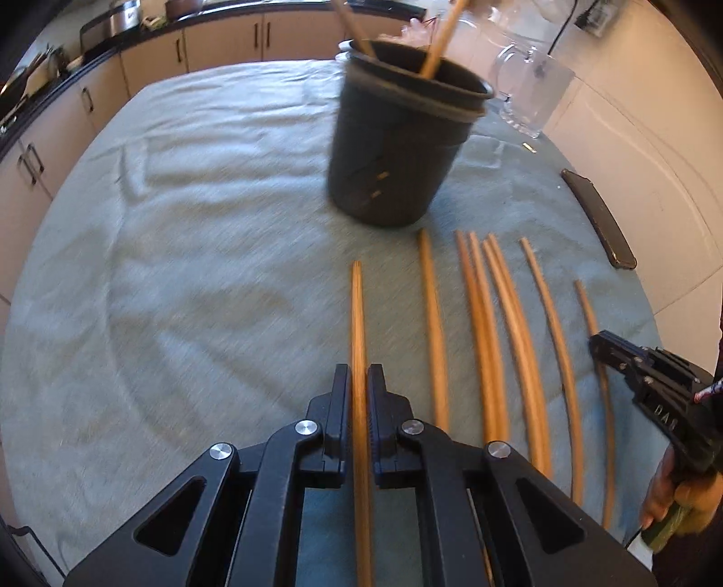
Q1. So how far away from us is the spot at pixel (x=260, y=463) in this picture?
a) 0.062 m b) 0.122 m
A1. a

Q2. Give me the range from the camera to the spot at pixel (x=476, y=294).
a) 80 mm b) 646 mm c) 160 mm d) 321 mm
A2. c

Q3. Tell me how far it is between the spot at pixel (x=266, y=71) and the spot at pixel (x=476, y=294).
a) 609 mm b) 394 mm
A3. b

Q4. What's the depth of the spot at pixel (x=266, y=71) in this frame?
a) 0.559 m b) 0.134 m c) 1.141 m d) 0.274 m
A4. d

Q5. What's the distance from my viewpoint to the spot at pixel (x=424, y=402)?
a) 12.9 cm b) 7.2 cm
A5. a

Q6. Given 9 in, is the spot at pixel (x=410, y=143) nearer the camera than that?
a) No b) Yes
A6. b

